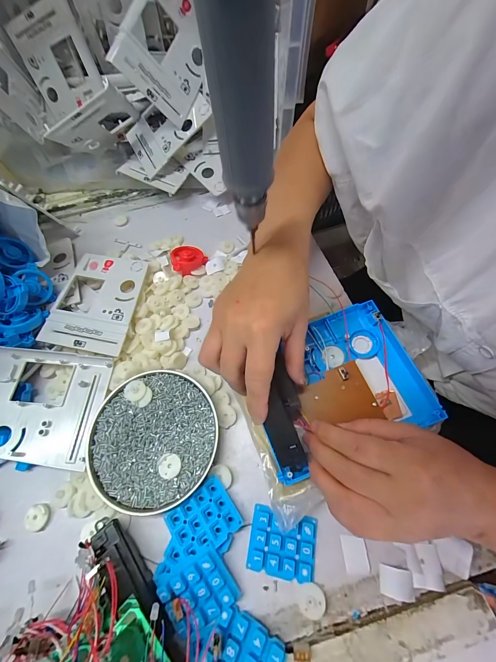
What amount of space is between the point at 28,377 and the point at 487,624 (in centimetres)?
50.4

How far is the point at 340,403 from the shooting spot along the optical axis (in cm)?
28.5

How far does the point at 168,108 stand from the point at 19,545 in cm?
58.0

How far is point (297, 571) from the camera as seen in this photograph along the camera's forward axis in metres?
0.260

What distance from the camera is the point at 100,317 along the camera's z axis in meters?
0.359

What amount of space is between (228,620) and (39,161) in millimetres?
723

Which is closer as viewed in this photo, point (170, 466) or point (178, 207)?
point (170, 466)

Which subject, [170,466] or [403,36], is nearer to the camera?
[403,36]

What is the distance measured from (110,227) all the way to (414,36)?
1.488ft

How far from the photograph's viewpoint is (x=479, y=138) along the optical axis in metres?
0.203

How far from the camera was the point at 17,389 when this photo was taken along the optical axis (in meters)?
0.323

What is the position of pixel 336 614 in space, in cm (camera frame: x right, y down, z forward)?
(7.3, 23.6, 25.0)

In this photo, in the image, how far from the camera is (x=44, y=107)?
1.527 ft

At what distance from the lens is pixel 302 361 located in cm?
25.7

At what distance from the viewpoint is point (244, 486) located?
0.296 metres

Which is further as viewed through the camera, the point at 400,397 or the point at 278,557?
the point at 400,397

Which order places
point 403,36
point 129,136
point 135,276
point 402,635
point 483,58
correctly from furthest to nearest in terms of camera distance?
point 129,136 > point 135,276 > point 402,635 > point 403,36 > point 483,58

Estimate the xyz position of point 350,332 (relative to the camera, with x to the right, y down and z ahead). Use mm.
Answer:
(113, 0, 315)

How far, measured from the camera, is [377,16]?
0.226 m

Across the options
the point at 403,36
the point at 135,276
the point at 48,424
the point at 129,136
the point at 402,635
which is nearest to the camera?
the point at 403,36

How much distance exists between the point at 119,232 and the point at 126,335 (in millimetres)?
219

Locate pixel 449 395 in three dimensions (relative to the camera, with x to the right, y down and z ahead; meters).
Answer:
(0.245, 0.078, 0.358)

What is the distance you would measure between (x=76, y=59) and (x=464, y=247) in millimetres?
621
